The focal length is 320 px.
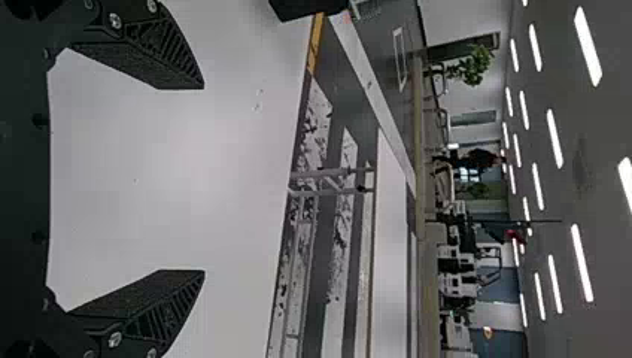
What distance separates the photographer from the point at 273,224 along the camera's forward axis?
0.603 meters

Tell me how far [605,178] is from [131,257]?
18.176 ft

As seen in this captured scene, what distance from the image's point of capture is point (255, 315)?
0.534 m

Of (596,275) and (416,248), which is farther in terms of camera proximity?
(416,248)

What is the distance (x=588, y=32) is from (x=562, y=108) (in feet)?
5.435

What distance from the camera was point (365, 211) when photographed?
3.599m

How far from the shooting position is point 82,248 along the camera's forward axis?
1.015 feet

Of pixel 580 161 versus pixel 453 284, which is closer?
pixel 580 161

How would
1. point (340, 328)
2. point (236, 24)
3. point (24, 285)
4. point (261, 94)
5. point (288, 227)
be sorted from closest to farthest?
point (24, 285) → point (236, 24) → point (261, 94) → point (288, 227) → point (340, 328)

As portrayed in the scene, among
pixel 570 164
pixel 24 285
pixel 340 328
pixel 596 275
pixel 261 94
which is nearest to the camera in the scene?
pixel 24 285

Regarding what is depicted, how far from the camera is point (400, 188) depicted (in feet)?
5.537

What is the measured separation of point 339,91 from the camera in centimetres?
320.1

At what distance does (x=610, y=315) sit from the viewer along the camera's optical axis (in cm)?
444.7

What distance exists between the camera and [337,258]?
2.782 m

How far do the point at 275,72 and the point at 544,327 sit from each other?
1031.3 cm

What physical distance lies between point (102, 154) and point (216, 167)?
167mm

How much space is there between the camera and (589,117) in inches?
180.44

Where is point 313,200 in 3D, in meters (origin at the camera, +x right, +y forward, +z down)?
(-0.054, 2.420, 0.172)

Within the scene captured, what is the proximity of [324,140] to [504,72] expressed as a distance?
1018.0cm

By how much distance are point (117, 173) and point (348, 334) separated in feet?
9.519

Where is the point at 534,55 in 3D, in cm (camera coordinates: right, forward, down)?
(475.9, 715.8, -271.6)

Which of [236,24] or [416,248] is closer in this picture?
[236,24]

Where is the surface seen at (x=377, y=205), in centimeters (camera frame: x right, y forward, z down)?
(22.7, 129.9, 11.0)
